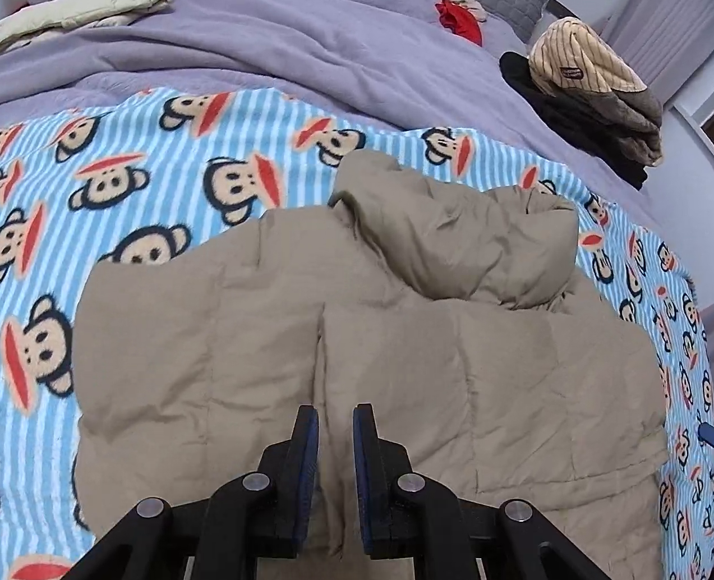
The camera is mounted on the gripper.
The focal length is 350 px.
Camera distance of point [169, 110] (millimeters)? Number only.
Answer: 280
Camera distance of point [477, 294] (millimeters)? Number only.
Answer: 262
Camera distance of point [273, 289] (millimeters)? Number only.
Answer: 197
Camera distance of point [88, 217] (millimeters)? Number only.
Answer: 221
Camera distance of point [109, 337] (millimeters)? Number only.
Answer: 157
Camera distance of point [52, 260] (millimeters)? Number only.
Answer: 196
